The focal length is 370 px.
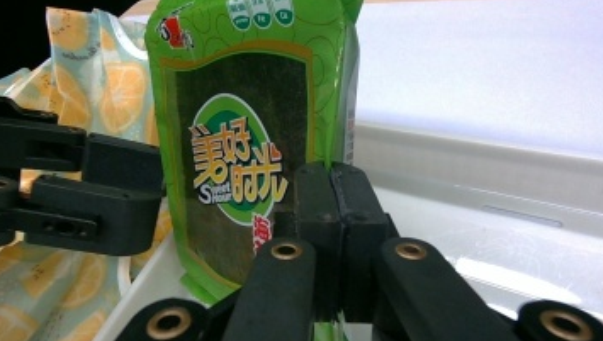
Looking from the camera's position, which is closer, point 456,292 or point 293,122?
point 456,292

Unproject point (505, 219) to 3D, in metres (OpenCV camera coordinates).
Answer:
(0.105, 0.025, 0.191)

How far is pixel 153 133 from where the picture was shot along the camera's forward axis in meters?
0.22

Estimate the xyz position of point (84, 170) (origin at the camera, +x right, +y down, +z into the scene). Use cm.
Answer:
(-10.0, 0.0, 16.7)

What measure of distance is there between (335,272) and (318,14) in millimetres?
62

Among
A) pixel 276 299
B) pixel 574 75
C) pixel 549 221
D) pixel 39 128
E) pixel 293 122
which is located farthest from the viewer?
pixel 574 75

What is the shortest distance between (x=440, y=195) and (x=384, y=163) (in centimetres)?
3.6

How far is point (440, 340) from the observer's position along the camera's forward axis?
49mm

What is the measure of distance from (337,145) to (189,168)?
0.09m

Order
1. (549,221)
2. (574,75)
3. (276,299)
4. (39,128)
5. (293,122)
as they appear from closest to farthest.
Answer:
(276,299), (293,122), (39,128), (549,221), (574,75)

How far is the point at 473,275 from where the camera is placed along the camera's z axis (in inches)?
7.00

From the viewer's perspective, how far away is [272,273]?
2.46 inches

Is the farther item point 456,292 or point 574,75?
point 574,75

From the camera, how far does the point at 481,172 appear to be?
19.4cm

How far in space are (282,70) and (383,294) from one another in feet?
0.21

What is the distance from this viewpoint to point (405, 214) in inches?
8.16

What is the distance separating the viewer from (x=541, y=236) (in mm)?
181

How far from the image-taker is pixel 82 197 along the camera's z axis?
118 mm

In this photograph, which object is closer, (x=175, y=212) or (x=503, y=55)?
(x=175, y=212)

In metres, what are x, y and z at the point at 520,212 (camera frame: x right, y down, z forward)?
(0.113, 0.022, 0.191)

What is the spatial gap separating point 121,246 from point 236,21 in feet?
0.28

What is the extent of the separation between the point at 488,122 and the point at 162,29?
0.20m

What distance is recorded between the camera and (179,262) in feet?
0.66
